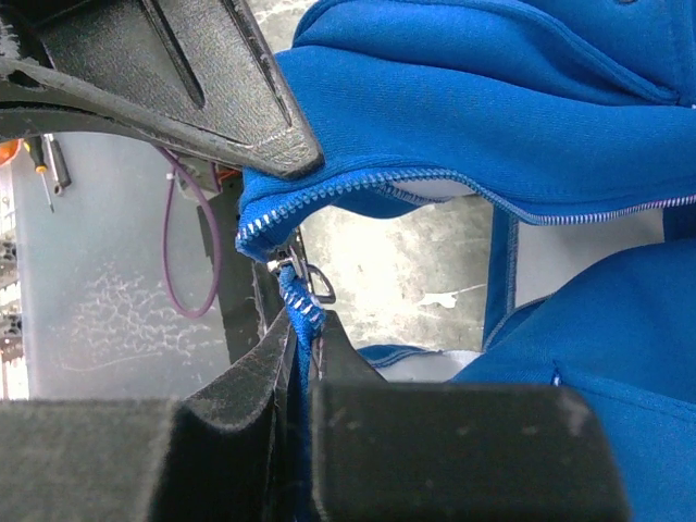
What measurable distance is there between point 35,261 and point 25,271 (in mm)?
28

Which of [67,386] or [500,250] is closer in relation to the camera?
[500,250]

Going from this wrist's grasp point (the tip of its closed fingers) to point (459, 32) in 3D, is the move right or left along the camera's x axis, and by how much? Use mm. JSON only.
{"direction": "right", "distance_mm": 49}

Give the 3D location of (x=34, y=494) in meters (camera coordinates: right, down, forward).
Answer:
(-0.020, 0.015, 0.029)

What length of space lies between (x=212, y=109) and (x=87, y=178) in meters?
0.64

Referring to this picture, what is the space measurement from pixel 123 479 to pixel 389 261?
42.8cm

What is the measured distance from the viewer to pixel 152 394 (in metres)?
0.56

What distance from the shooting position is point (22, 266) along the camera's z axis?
71.4 centimetres

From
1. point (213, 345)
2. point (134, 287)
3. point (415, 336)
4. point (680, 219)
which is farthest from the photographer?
point (134, 287)

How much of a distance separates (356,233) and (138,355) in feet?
1.07

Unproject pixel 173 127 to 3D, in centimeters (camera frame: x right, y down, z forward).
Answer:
(-4.9, -3.7, 12.9)

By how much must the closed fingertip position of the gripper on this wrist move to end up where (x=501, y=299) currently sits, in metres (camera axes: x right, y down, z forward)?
(0.141, 0.015, 0.255)

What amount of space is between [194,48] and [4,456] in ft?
0.42

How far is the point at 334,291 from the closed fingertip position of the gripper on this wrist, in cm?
32.1

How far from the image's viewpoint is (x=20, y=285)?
711 millimetres

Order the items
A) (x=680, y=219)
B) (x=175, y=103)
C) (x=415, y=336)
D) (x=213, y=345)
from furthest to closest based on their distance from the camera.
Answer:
(x=213, y=345) → (x=415, y=336) → (x=680, y=219) → (x=175, y=103)

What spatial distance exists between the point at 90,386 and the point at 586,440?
2.308ft

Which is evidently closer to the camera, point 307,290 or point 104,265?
point 307,290

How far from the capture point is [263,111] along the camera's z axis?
13.1cm

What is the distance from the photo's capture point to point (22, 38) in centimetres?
12.4

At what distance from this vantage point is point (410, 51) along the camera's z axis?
0.520 feet

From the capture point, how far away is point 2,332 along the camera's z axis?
68.6cm

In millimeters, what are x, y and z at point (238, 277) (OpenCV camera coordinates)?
(-123, 19, 524)

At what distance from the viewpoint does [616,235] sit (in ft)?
1.23

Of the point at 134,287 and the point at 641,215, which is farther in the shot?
the point at 134,287

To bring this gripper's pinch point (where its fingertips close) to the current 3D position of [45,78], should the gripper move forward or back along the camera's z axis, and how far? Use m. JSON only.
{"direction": "back", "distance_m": 0.028}

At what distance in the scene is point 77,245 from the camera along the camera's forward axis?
65.8cm
